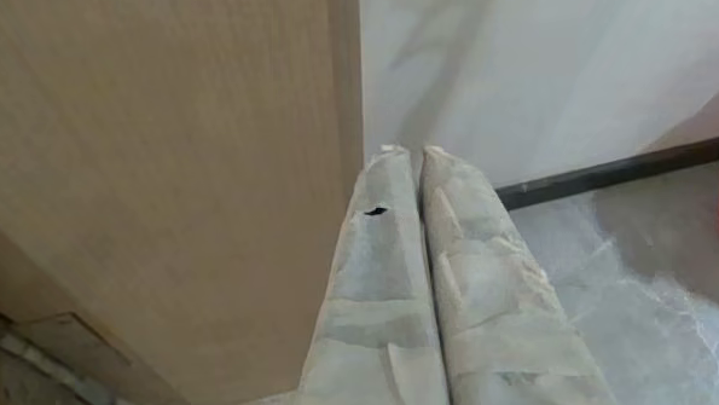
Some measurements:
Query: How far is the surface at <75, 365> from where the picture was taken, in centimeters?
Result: 64.0
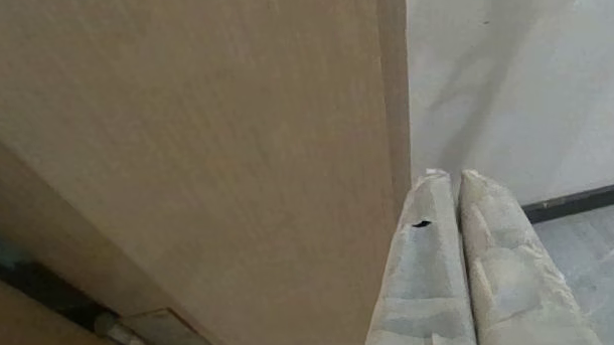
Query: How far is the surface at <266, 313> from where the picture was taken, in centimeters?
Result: 57.3
